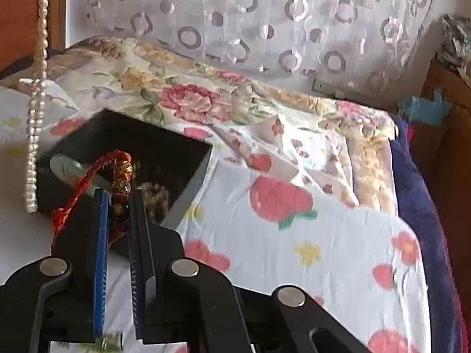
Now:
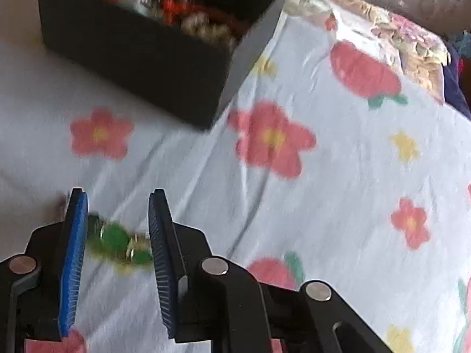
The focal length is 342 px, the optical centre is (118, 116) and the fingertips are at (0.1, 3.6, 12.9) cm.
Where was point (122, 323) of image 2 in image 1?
out of view
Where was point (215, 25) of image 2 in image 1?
[155, 191]
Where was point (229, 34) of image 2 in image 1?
[164, 197]
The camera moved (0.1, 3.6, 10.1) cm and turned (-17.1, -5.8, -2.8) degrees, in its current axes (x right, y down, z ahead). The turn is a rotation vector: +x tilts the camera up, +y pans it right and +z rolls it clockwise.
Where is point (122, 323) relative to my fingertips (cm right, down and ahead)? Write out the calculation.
Match in image 1: out of view, so can't triangulate
Depth by eye ~ 11.6 cm
Right of the camera ~ 0.2 cm
Down from the camera ~ 8.1 cm
Offset = (right, down, depth) - fingertips = (0.2, 8.1, 11.6) - (0.1, 3.6, 12.9) = (0.1, 4.5, -1.3) cm
Between the fingers? no
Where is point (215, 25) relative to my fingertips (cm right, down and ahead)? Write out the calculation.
Match in image 1: (155, 191)
Lens distortion: too large to triangulate
Depth by eye ~ 20.6 cm
Right of the camera ~ 6.2 cm
Down from the camera ~ -5.8 cm
Offset = (right, down, depth) - fingertips = (6.2, -5.8, 20.6) - (0.1, 3.6, 12.9) = (6.1, -9.4, 7.7) cm
Between the fingers? no
